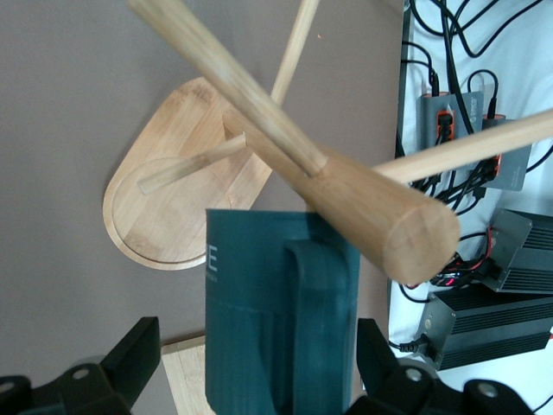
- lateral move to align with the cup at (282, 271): Right by 0.012 metres
